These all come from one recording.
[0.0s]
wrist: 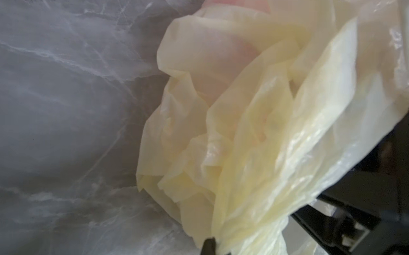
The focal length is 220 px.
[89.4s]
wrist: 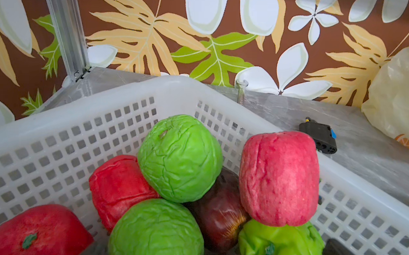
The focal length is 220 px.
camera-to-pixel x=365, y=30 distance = 0.433 m.
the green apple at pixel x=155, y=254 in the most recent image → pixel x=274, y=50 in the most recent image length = 0.445 m.
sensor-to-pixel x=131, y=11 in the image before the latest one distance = 0.198 m.
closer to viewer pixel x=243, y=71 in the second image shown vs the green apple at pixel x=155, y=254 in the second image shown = The green apple at pixel x=155, y=254 in the second image shown.
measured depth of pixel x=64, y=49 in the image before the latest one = 0.160 m.
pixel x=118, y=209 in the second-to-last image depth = 0.155 m.
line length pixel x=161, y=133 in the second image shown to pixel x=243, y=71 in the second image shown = 0.380 m.
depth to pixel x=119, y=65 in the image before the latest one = 0.180 m.
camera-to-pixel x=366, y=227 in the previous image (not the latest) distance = 0.095 m.
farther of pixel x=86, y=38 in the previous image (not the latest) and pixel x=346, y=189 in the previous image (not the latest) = Pixel x=86, y=38 in the previous image (not the latest).
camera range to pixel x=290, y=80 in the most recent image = 0.510 m.
